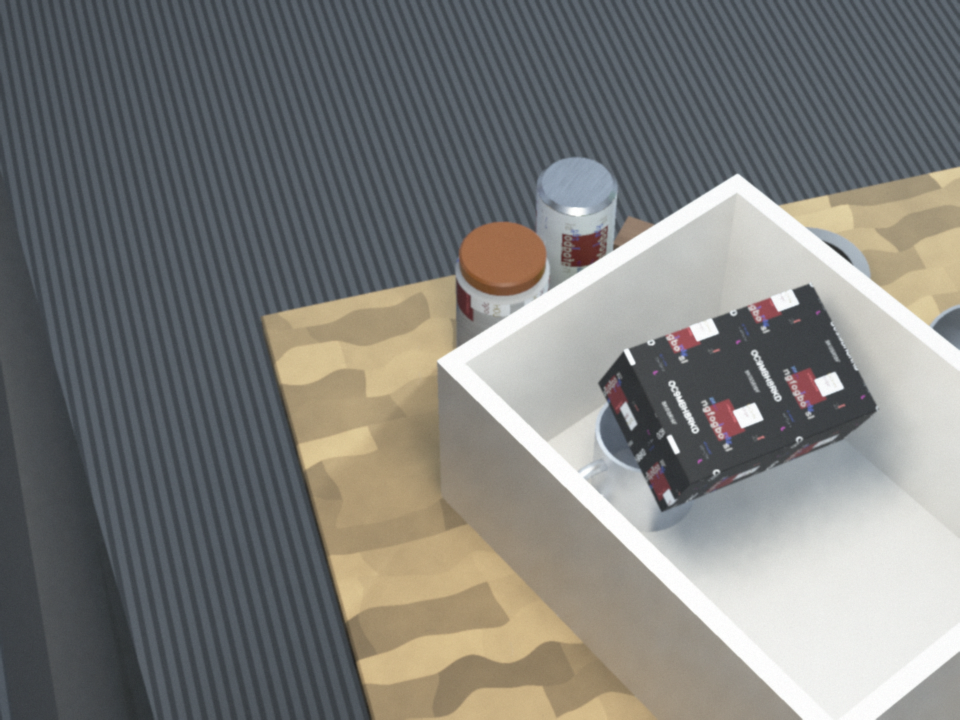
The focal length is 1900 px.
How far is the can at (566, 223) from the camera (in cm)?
155.9
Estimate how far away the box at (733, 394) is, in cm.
138.9
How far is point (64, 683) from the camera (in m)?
0.956
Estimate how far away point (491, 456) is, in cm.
138.1
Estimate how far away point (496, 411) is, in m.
1.344
